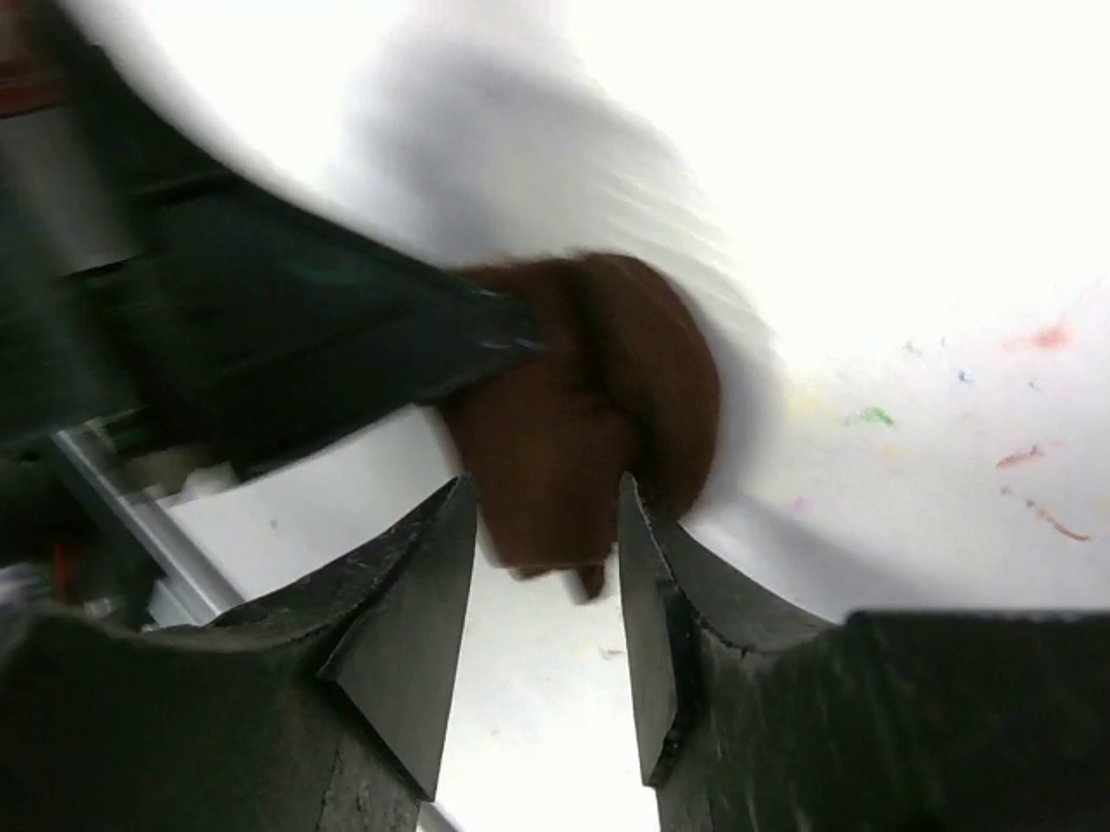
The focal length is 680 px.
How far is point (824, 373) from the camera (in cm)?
17.1
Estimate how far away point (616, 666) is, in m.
0.212
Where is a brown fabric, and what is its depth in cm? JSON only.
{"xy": [621, 397], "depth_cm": 17.7}
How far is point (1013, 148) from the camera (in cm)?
14.5
